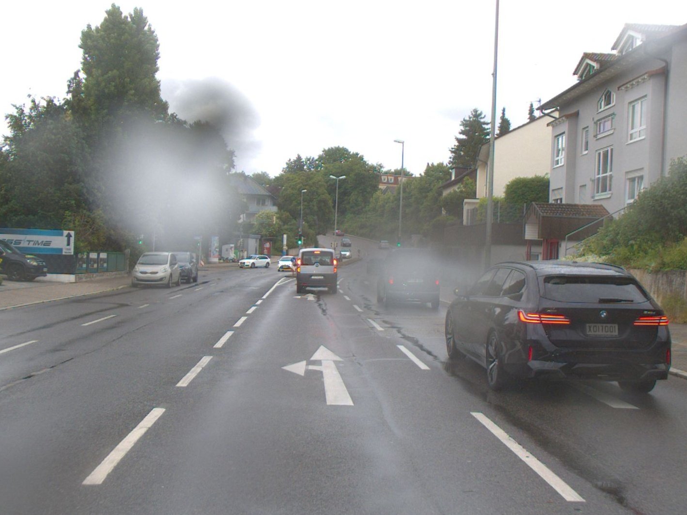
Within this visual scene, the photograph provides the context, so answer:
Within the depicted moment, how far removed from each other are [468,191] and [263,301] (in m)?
46.2

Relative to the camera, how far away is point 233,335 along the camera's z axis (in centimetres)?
1534

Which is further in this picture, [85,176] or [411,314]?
[85,176]

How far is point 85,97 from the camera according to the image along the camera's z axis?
4828 cm

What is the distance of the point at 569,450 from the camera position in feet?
26.9

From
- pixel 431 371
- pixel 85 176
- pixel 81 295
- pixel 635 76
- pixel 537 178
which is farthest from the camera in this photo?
pixel 537 178

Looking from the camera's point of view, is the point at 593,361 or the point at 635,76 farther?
the point at 635,76

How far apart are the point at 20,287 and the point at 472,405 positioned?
23.7 meters

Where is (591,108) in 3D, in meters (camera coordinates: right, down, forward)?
(12.29, -7.05, 39.31)

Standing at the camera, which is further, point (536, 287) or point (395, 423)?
point (536, 287)

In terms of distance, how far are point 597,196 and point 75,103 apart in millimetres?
28132

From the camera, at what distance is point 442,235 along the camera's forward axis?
65.9m

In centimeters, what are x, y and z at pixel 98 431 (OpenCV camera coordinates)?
(-214, 145, 682)

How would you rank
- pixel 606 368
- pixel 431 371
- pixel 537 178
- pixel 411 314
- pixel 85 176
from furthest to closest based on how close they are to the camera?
pixel 537 178 > pixel 85 176 > pixel 411 314 > pixel 431 371 > pixel 606 368

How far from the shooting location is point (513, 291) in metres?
8.53

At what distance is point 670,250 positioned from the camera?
20.2m

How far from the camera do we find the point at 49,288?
29.1 meters

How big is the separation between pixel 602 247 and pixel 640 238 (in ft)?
6.01

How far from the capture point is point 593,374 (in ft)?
27.5

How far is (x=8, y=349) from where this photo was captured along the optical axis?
12.3m

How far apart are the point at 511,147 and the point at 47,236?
32276 millimetres

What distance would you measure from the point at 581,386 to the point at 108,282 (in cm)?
3128

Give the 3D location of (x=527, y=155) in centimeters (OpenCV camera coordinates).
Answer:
(1256, -668, 5415)
